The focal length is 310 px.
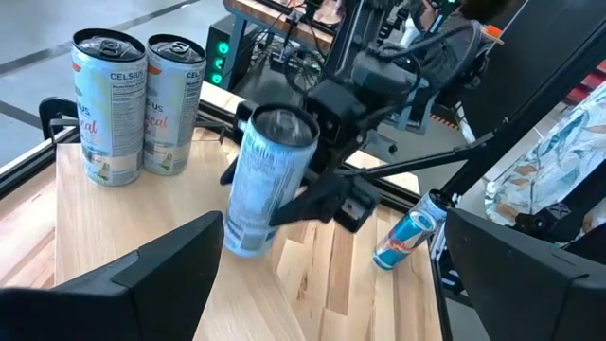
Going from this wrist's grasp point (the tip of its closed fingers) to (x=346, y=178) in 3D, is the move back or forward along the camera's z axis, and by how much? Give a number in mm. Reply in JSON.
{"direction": "forward", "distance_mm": 189}

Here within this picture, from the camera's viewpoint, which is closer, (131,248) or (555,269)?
(555,269)

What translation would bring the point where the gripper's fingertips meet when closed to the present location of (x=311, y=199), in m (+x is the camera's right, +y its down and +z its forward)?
(-0.004, 0.006, 0.177)

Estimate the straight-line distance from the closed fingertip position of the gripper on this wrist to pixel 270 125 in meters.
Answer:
0.143

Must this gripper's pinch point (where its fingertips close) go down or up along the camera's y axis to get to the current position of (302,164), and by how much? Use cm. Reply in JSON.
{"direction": "up", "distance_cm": 2.6}

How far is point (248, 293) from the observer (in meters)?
0.319

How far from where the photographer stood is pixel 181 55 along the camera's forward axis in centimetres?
29.7

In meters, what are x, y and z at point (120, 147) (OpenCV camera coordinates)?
(-0.186, -0.026, 0.308)

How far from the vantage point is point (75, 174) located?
337 millimetres

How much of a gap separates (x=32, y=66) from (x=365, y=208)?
243.8cm

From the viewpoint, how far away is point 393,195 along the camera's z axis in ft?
2.523

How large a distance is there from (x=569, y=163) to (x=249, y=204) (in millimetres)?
2554

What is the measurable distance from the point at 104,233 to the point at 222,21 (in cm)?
215.5

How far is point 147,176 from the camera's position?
0.372 meters

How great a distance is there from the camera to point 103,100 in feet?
0.873

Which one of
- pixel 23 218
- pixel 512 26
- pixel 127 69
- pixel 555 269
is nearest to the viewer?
pixel 555 269

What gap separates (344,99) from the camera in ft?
0.998

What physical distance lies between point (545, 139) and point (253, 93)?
93.16 inches

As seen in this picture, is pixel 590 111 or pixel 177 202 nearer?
pixel 177 202

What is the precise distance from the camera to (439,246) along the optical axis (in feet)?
2.276

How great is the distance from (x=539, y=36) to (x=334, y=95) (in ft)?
12.295

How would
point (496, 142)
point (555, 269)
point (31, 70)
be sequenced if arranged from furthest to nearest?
point (31, 70)
point (496, 142)
point (555, 269)

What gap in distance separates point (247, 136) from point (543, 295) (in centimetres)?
20.3

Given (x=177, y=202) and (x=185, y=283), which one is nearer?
(x=185, y=283)

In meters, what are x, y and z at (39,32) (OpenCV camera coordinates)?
(-1.856, -0.980, 2.124)

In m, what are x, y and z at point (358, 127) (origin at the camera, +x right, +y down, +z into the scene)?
(0.054, -0.046, 0.312)

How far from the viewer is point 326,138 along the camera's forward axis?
32.2cm
